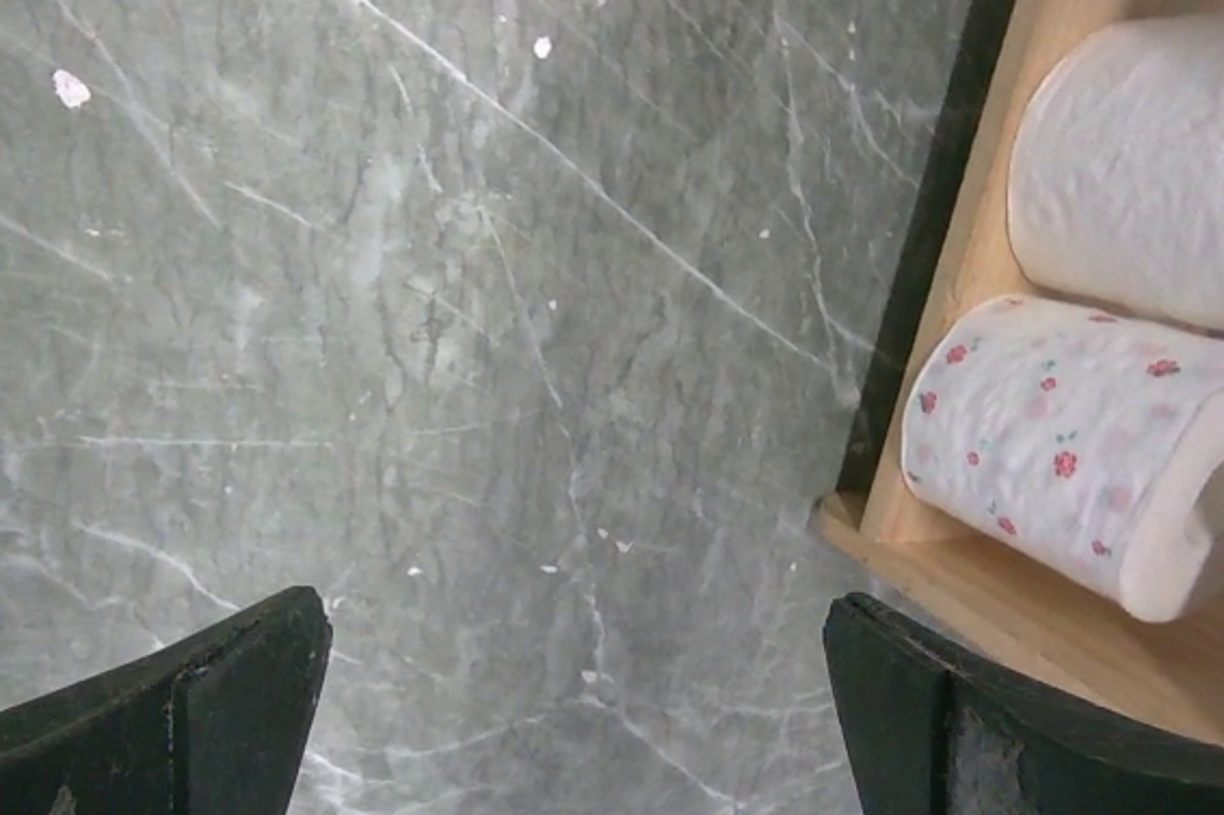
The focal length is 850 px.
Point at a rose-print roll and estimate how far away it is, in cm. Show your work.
Position in the image: (1108, 444)
Edges: (1068, 575), (1128, 318)
Span in the image = √((1128 − 1068)² + (575 − 318)²) = 264 px
True span ≈ 10.3 cm
Distance = focal length × true span ÷ span in the image = 850 × 10.3 ÷ 264 = 33.2 cm
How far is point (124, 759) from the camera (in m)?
0.084
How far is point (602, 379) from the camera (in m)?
0.388
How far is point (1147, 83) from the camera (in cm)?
30.6
